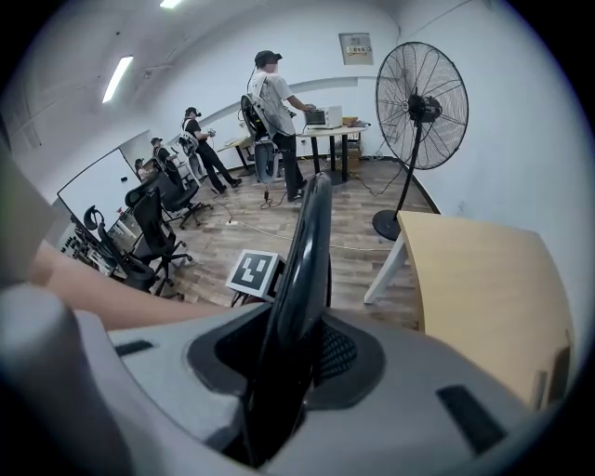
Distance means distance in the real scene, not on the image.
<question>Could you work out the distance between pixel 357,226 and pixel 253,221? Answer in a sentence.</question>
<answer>The straight-line distance between pixel 357,226 and pixel 253,221 is 1.24 m.</answer>
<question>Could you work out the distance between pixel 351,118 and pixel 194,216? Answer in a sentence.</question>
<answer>The straight-line distance between pixel 351,118 and pixel 194,216 is 2.78 m.</answer>
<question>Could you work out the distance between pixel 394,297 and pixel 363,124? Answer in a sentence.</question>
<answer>The straight-line distance between pixel 394,297 and pixel 363,124 is 1.90 m.</answer>
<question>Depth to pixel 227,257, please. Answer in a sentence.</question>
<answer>Pixel 227,257 has a depth from the camera of 1.46 m.</answer>
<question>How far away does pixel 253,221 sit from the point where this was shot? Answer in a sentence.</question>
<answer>From the lens, pixel 253,221 is about 1.77 m away.</answer>
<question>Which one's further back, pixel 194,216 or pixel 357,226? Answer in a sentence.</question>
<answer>From the camera's viewpoint, the farther of pixel 194,216 and pixel 357,226 is pixel 194,216.</answer>
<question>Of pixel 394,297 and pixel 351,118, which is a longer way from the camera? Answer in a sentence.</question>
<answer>As for pixel 394,297 and pixel 351,118, the farther away is pixel 351,118.</answer>
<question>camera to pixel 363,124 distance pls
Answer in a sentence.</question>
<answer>Looking through the camera, pixel 363,124 is about 1.31 m away.</answer>
